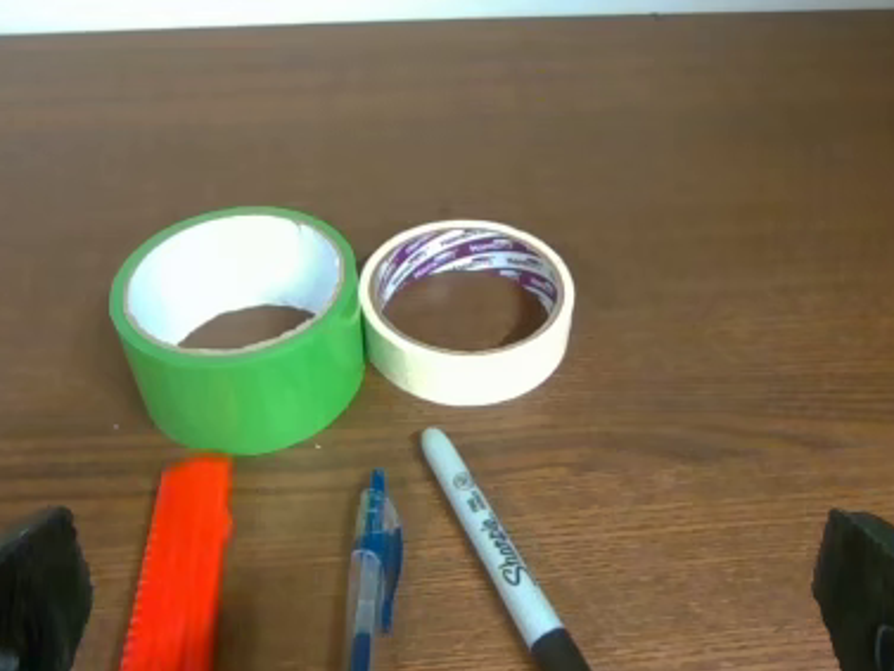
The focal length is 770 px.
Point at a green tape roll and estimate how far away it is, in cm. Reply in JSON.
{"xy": [245, 399], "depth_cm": 26.3}
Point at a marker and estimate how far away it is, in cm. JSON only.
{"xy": [546, 636], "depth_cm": 22.5}
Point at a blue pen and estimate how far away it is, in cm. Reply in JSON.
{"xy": [378, 527], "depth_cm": 25.4}
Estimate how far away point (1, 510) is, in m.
0.26
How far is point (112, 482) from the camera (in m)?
0.27
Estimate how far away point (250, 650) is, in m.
0.23
